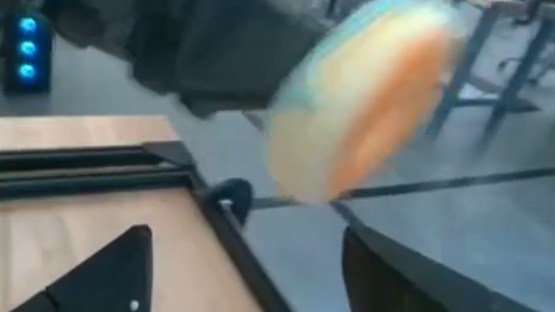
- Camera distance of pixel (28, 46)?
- 2122 mm
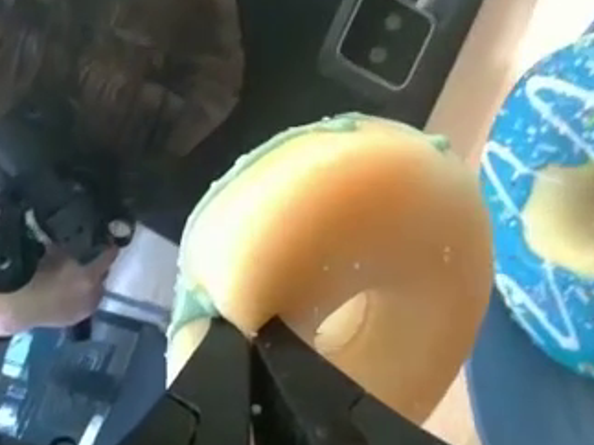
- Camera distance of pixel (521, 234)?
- 165 mm
